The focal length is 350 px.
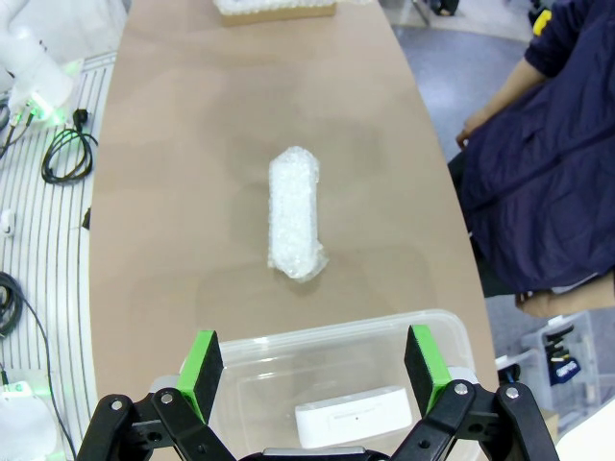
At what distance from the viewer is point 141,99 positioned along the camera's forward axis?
0.570 meters

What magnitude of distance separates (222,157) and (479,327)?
18.76 inches

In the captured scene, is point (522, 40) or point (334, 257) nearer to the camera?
point (334, 257)

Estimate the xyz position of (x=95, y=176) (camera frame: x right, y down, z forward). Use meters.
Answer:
(-0.362, -0.105, 0.520)

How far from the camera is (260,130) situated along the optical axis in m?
0.555

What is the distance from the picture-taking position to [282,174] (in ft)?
1.466

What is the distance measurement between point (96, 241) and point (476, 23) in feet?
8.853

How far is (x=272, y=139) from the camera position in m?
0.550

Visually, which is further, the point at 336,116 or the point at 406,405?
the point at 336,116

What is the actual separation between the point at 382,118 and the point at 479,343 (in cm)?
40.0

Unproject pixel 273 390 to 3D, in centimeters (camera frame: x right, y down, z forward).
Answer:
(-4.5, 20.5, 43.9)

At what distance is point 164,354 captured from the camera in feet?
1.455

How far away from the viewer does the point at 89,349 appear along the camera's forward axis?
1.842 ft

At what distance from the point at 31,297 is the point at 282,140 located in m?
0.623

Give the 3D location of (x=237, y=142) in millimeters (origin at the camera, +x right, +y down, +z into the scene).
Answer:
(-112, -153, 546)

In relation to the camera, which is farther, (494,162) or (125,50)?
(125,50)

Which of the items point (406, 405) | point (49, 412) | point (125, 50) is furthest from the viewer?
point (125, 50)

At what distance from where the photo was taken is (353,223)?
1.684 ft

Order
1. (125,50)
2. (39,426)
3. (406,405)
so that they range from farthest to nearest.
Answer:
(125,50) → (39,426) → (406,405)

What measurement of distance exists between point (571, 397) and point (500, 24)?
2.575 metres

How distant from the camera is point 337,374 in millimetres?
450

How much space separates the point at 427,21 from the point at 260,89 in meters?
2.021

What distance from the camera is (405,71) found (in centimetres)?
61.3
